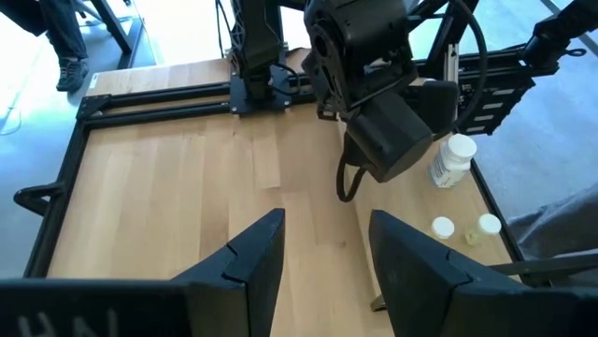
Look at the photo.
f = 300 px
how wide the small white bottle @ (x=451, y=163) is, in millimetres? About 46 mm.
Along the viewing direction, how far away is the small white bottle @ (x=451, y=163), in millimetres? 427 mm or so.
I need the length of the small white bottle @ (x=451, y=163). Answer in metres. Probably 0.086 m.
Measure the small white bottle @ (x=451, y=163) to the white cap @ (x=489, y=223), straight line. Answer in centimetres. 9.2 cm
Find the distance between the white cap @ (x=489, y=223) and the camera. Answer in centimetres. About 38.9 cm from the camera.
